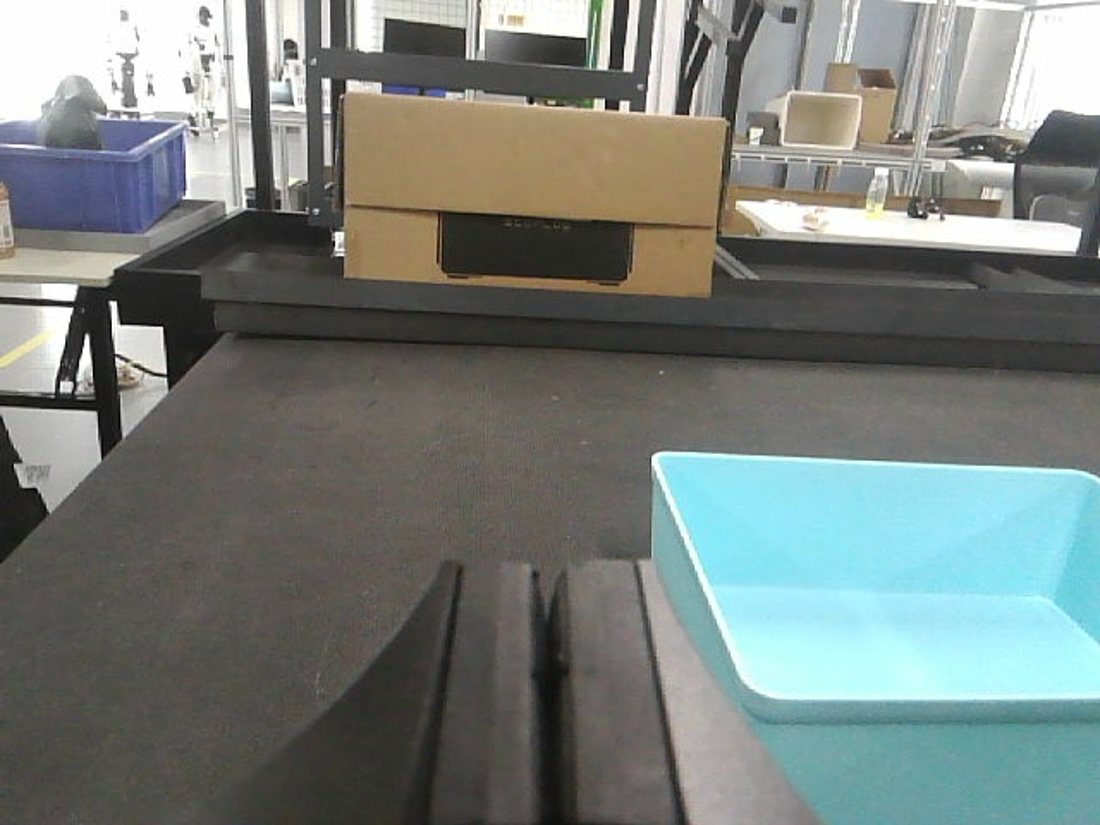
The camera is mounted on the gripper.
### For my lab report, what is the width of the cardboard box at (464, 193)?
21.3 centimetres

### Before I go further, how long is the cardboard box at (464, 193)?
45.5 centimetres

### What's the distance to the blue bin at (896, 617) from the camera position?
57.7 centimetres

### The cardboard box at (464, 193) is how far from the camera?
102.6 centimetres

